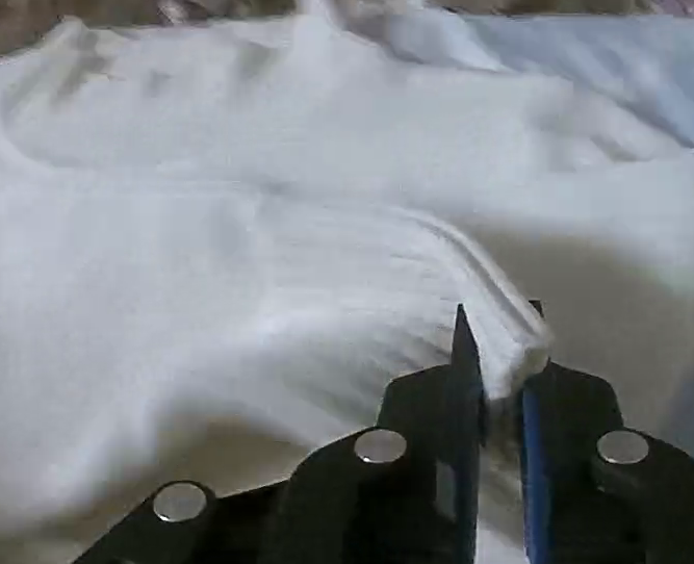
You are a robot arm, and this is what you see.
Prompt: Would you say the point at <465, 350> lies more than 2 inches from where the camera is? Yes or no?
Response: yes

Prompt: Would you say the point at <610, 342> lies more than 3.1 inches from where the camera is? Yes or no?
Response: yes

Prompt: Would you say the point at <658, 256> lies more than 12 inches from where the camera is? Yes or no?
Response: no

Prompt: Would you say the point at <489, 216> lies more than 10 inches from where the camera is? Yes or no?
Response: no

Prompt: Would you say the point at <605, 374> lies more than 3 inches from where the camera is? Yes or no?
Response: yes

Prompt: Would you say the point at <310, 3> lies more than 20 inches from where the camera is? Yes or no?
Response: no

